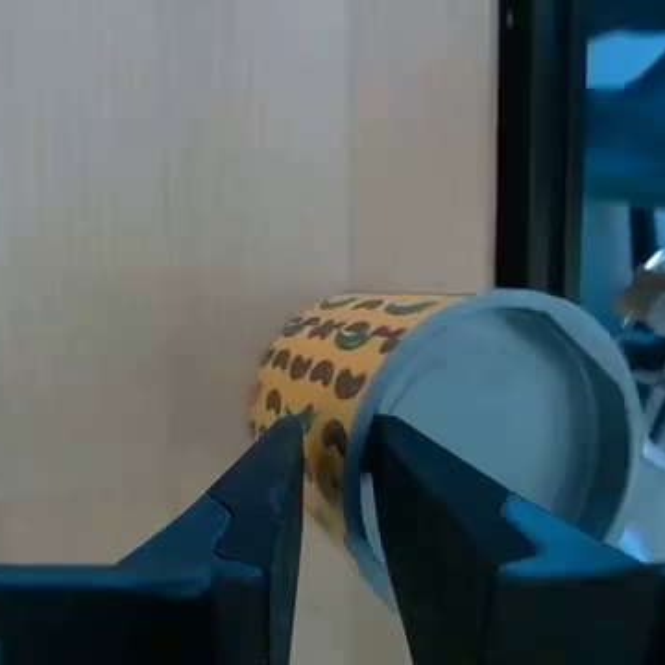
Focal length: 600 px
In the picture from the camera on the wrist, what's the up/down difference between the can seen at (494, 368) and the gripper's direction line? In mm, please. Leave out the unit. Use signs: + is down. -9
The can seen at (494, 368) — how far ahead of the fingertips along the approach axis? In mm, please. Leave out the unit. 14
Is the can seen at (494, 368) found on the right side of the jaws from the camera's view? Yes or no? yes
